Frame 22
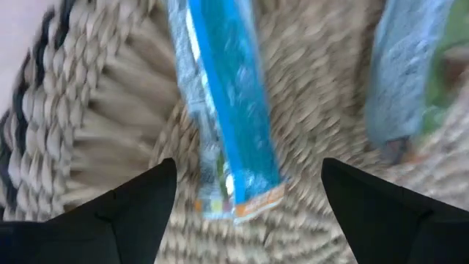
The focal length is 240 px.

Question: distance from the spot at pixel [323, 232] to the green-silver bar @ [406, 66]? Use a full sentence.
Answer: The segment joining the spot at pixel [323, 232] and the green-silver bar @ [406, 66] has a length of 9.2 cm.

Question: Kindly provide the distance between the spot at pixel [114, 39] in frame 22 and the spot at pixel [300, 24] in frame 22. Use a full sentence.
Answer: The actual distance between the spot at pixel [114, 39] in frame 22 and the spot at pixel [300, 24] in frame 22 is close to 8.3 cm.

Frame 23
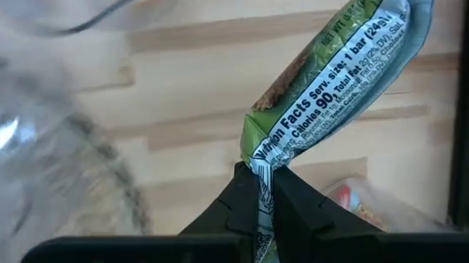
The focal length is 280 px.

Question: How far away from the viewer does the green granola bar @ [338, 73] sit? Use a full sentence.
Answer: The camera sees the green granola bar @ [338, 73] at a depth of 8.4 cm.

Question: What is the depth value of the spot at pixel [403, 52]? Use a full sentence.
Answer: The camera's distance to the spot at pixel [403, 52] comes out to 8.6 cm.

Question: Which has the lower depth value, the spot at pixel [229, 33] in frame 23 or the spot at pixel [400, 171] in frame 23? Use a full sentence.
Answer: In the comparison between the spot at pixel [229, 33] in frame 23 and the spot at pixel [400, 171] in frame 23, the closer to the camera is the spot at pixel [229, 33] in frame 23.

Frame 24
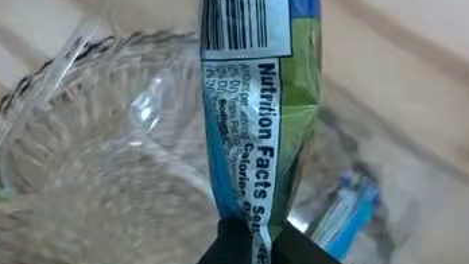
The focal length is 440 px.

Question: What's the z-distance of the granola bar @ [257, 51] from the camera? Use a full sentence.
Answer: The estimated depth of the granola bar @ [257, 51] from the camera is 10.4 cm.

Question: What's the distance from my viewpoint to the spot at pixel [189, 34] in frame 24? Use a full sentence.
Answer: The camera depth at the spot at pixel [189, 34] in frame 24 is 35.3 cm.

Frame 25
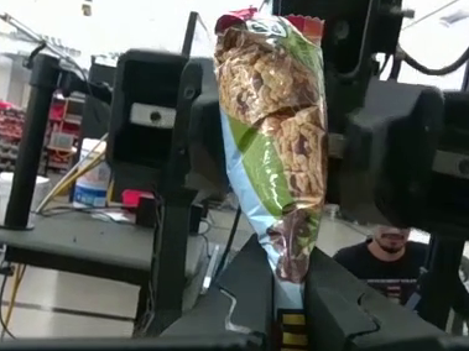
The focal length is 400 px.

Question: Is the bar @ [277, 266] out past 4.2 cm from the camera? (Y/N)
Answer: Y

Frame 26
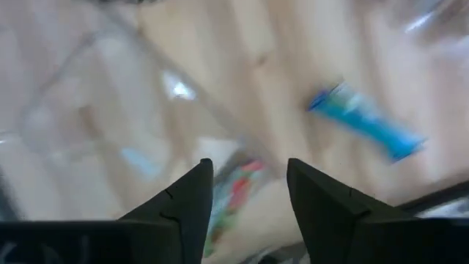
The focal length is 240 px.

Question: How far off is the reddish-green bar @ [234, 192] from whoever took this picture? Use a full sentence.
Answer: The reddish-green bar @ [234, 192] appears at a camera distance of 25.9 cm.

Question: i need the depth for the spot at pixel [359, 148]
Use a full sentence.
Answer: Seen from the camera, the spot at pixel [359, 148] lies at a depth of 26.1 cm.

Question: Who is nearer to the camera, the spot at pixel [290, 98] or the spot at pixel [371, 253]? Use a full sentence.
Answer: Checking the spot at pixel [290, 98] against the spot at pixel [371, 253], the one with less depth is the spot at pixel [371, 253].

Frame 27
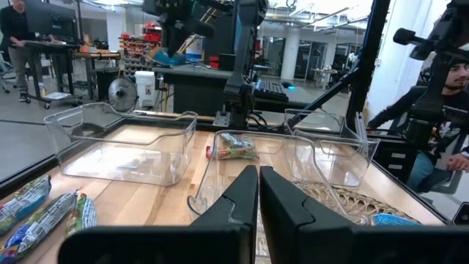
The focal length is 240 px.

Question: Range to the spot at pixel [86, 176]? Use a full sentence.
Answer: The photo places the spot at pixel [86, 176] at a depth of 46.1 cm.

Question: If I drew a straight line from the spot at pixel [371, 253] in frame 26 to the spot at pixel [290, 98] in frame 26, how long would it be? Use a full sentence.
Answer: The straight-line distance between the spot at pixel [371, 253] in frame 26 and the spot at pixel [290, 98] in frame 26 is 20.5 cm.

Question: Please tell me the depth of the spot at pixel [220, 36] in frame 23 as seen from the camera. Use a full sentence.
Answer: The spot at pixel [220, 36] in frame 23 appears at a camera distance of 22.8 cm.

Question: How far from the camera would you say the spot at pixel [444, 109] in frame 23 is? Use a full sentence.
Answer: Looking through the camera, the spot at pixel [444, 109] in frame 23 is about 24.9 cm away.

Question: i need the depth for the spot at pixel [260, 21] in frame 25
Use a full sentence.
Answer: Seen from the camera, the spot at pixel [260, 21] in frame 25 lies at a depth of 10.3 cm.

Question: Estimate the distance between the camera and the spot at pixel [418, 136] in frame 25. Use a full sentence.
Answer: The spot at pixel [418, 136] in frame 25 has a depth from the camera of 16.2 cm.

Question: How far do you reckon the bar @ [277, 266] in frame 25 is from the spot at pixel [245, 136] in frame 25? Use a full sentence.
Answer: The straight-line distance between the bar @ [277, 266] in frame 25 and the spot at pixel [245, 136] in frame 25 is 3.1 cm.

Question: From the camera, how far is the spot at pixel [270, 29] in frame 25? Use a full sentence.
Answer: The spot at pixel [270, 29] in frame 25 is at a depth of 10.2 cm.

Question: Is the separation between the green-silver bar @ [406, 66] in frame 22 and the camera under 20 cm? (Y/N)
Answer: Y

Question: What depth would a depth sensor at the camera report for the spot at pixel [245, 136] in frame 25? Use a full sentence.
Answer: Relative to the camera, the spot at pixel [245, 136] in frame 25 sits at a depth of 9.5 cm.

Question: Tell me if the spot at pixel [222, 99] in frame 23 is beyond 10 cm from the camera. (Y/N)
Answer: Y

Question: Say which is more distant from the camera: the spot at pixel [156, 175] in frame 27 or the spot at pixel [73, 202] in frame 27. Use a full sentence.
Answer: Of the spot at pixel [156, 175] in frame 27 and the spot at pixel [73, 202] in frame 27, the one with the larger depth is the spot at pixel [156, 175] in frame 27.

